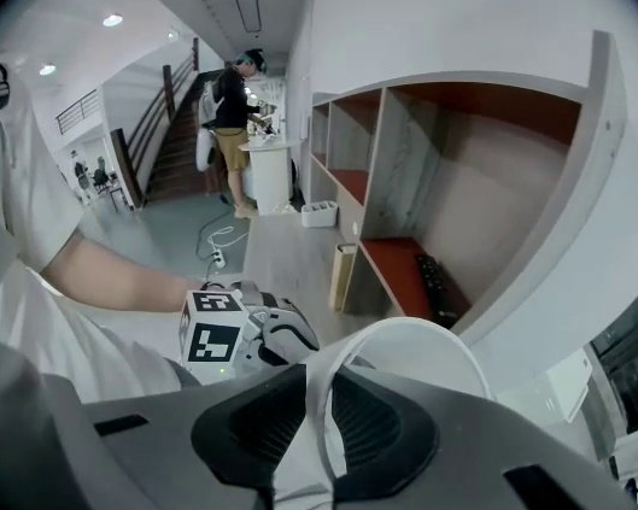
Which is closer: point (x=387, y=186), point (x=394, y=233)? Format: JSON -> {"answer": "point (x=387, y=186)"}
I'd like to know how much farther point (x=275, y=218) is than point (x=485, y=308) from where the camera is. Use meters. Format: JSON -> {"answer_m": 0.897}
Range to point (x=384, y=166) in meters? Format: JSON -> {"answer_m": 0.292}
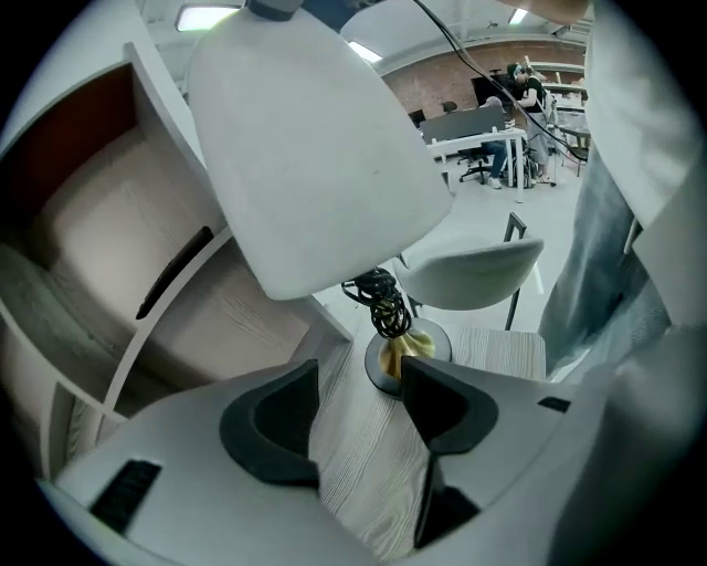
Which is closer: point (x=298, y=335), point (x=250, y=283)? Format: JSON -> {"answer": "point (x=250, y=283)"}
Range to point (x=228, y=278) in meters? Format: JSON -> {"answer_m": 0.256}
